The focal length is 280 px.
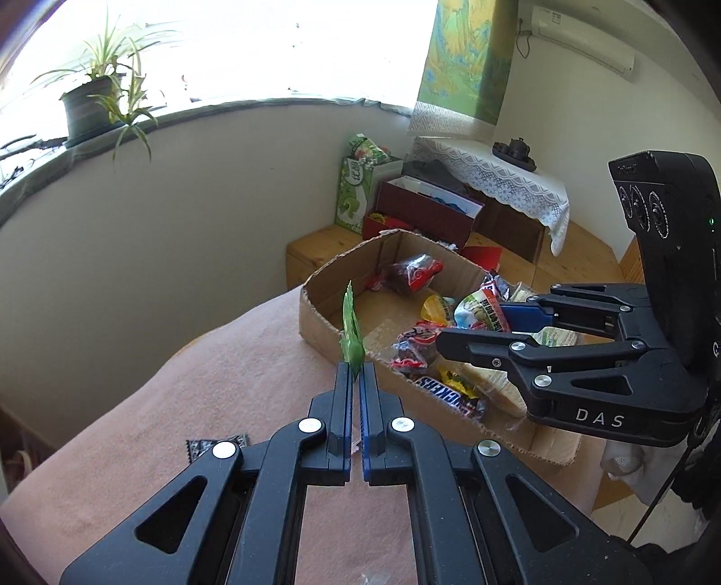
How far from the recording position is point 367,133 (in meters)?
0.810

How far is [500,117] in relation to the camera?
1.623 m

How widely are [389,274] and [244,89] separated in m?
1.364

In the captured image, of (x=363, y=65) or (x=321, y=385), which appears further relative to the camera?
(x=363, y=65)

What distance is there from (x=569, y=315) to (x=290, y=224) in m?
0.766

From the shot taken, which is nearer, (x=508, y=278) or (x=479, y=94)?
(x=508, y=278)

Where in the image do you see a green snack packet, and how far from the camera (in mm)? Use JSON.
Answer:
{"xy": [350, 335], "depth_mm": 121}

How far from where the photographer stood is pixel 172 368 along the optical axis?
0.709 ft

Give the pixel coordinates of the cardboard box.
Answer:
(315,310)

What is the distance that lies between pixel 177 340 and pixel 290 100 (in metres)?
0.682

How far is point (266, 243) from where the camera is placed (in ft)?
2.438

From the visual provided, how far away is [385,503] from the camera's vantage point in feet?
0.527

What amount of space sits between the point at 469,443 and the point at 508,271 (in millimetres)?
885

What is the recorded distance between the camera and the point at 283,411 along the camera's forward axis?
0.207m

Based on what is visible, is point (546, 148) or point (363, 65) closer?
point (363, 65)

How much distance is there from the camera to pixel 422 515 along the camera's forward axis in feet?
0.152

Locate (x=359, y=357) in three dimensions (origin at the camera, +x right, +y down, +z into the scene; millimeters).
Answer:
(2, 25, 117)

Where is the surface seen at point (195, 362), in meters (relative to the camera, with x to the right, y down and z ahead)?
(-0.148, 0.060, 0.222)

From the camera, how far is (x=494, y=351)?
115mm
